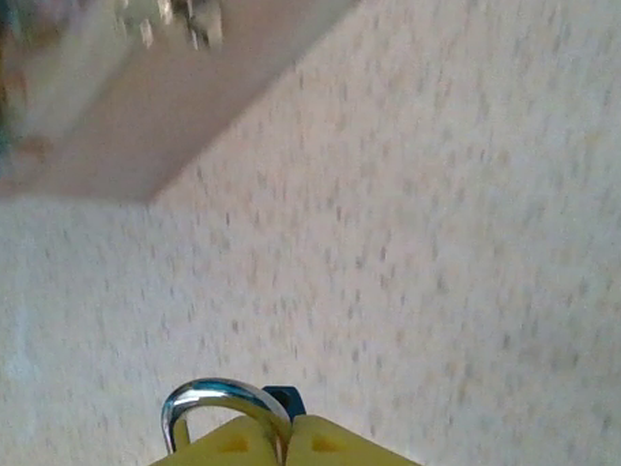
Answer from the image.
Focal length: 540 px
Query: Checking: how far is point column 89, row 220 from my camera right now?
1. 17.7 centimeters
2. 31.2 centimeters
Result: 2
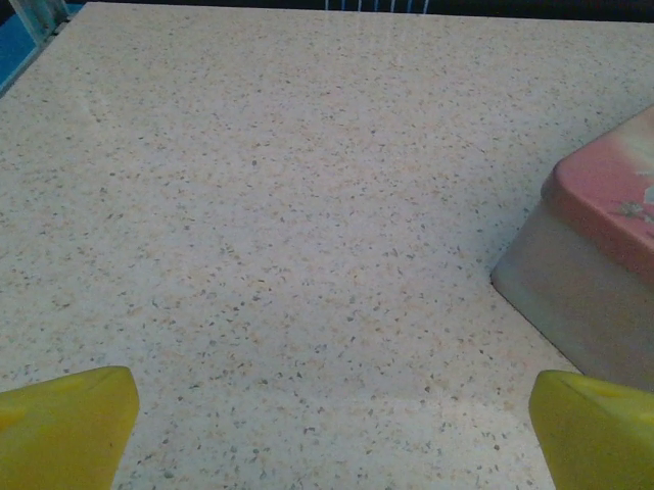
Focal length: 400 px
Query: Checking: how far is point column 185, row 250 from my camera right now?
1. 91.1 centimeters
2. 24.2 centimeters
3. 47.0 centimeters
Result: 2
